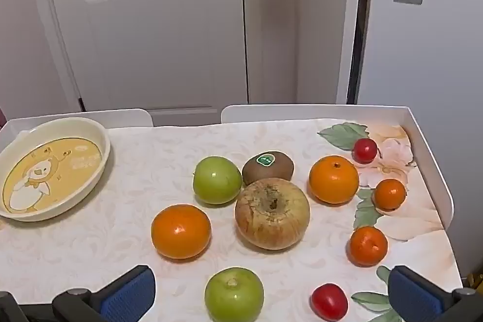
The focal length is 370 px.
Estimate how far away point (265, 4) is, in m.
1.201
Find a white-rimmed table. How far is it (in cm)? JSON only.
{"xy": [426, 158], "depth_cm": 43.9}
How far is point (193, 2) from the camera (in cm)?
119.1
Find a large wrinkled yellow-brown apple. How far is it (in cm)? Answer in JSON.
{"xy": [272, 214], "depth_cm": 34.3}
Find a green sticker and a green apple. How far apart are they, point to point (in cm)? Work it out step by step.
Green sticker: at (266, 160), depth: about 42.4 cm
Green apple: at (216, 180), depth: about 39.7 cm
Offset across the image: about 5.9 cm
Depth offset = 42.4 - 39.7 = 2.7 cm
Distance = sqrt(offset across the image^2 + depth offset^2) = sqrt(5.9^2 + 2.7^2) = 6.5 cm
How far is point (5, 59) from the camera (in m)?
0.976
